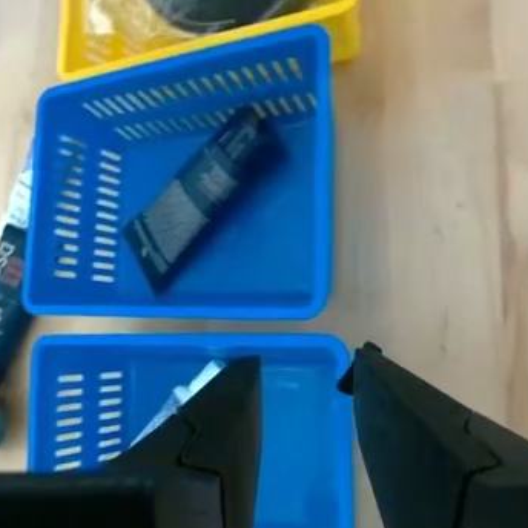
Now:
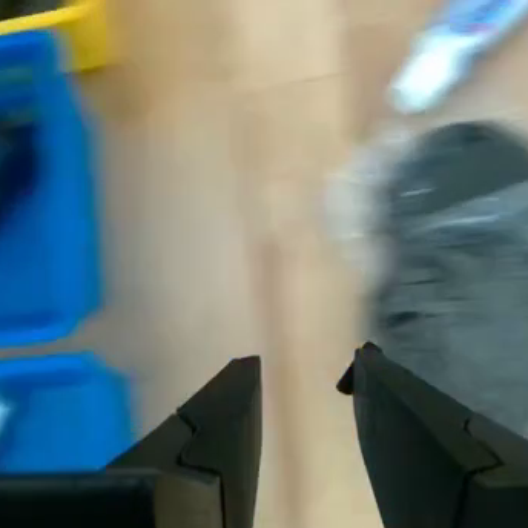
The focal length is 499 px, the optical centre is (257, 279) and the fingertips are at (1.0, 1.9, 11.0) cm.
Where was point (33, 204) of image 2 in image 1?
[276, 192]
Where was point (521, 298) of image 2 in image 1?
out of view
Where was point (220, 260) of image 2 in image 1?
[462, 257]
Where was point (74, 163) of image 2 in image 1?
[328, 152]
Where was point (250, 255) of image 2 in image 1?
[502, 254]
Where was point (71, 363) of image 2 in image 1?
[320, 343]
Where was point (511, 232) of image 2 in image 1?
out of view
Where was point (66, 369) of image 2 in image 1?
[309, 347]
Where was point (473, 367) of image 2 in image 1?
out of view
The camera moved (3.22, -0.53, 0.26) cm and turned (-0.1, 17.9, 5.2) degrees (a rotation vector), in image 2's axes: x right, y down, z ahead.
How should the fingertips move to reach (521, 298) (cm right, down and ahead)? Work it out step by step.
In image 1: out of view, so can't triangulate
Estimated depth: about 19.7 cm
Right of the camera = (x - centre x) * depth / focal length = (521 - 257) * 19.7 / 499 = 10.4 cm
Down from the camera = (y - centre y) * depth / focal length = (298 - 279) * 19.7 / 499 = 0.8 cm
Offset = (right, down, depth) - fingertips = (10.4, 0.8, 19.7) - (1.0, 1.9, 11.0) = (9.4, -1.1, 8.7) cm
Would the fingertips close on that exact spot? no
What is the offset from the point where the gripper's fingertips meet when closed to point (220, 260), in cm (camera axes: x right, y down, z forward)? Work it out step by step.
In image 1: (462, 257)
Lens distortion: small
Corrected for the turn = (462, 257) rotated by (0.1, -17.9, -5.2) degrees = (293, 247)
Disparity in x = 293 - 220 = 73 px
Pixels from centre = 293 - 257 = 36 px
Depth = (focal length * move right - pixels from centre * move ahead) / disparity = (499 * 3.22 - 36 * 0.26) / 73 = (1606.78 - 9.36) / 73 = 1597.42 / 73 = 21.9 cm
Right of the camera = (x - centre x) * depth / focal length = (220 - 257) * 21.9 / 499 = -1.6 cm
Down from the camera = (y - centre y) * depth / focal length = (260 - 279) * 21.9 / 499 = -0.8 cm
Offset = (right, down, depth) - fingertips = (-1.6, -0.8, 21.9) - (1.0, 1.9, 11.0) = (-2.6, -2.7, 10.9) cm
Would the fingertips close on that exact spot? no
